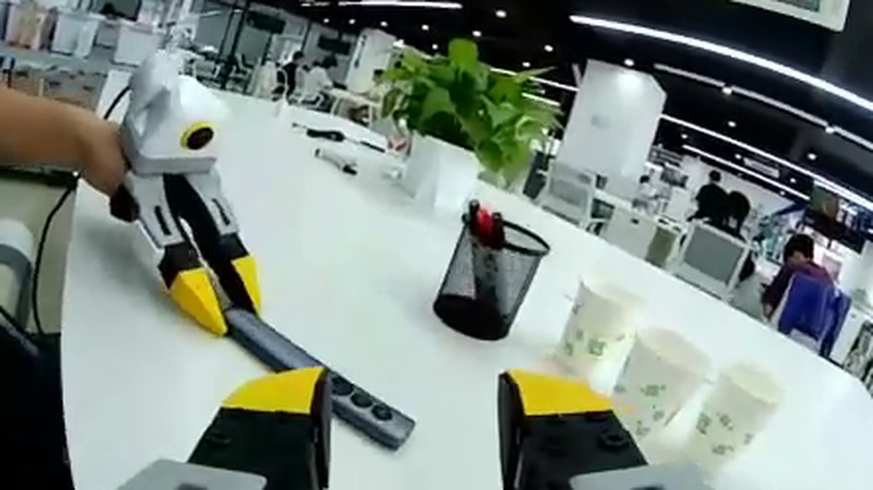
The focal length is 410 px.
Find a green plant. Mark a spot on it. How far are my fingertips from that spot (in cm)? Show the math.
Where the fingertips would meet: pixel (434, 357), depth ≈ 12.8 cm
Green plant: pixel (451, 99), depth ≈ 72.9 cm
Ahead = object depth − fingertip depth = 72.9 − 12.8 = 60.1 cm
Right of the fingertips ≈ 8.1 cm
Down from the fingertips ≈ -21.5 cm
Total distance = √(ahead² + right² + down²) = √(60.1² + 8.1² + (-21.5)²) = 64.3 cm
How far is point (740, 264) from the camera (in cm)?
190.8
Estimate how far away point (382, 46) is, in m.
4.817
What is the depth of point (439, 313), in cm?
37.2
